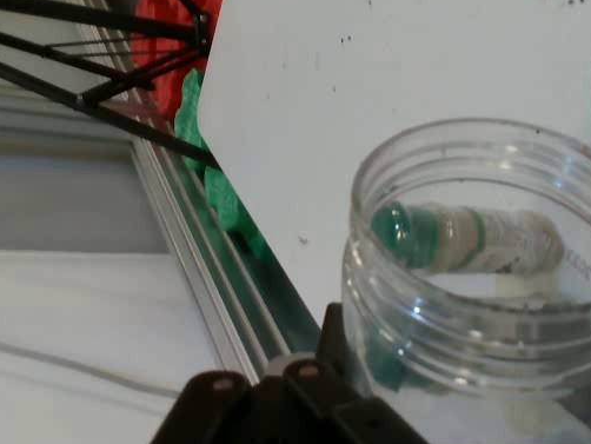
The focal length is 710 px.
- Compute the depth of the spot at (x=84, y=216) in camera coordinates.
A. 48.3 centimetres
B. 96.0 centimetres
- B
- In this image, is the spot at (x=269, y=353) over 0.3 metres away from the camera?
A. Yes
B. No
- A
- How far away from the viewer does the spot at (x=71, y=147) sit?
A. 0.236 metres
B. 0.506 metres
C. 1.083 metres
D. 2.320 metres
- C
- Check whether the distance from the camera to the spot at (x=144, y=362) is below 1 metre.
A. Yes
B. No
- A
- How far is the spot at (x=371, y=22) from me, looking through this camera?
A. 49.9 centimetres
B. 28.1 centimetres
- A
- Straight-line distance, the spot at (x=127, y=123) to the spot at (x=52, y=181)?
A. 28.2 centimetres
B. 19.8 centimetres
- A
